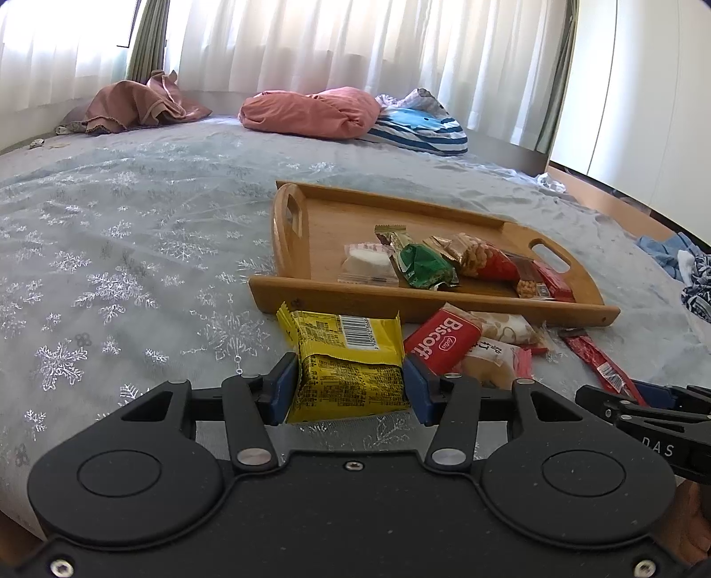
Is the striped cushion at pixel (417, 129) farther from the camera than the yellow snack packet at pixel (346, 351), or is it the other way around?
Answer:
The striped cushion
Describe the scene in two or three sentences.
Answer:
A wooden tray with wrapped snacks sits on a grey cover patterned with snowflakes, and more packets lie in front of it. A black gripper reaches in from the bottom, around a yellow packet. Bundled fabrics and pale curtains are in the background.
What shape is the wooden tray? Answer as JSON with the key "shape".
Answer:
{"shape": "rectangular"}
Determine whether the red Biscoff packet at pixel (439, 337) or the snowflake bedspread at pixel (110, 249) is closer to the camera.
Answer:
The red Biscoff packet
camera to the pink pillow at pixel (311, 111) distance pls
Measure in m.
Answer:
1.035 m
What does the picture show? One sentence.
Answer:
A black gripper is at a yellow packet in front of a wooden tray of snacks on a snowflake-patterned cover.
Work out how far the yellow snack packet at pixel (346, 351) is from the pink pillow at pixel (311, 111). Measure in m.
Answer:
1.089 m
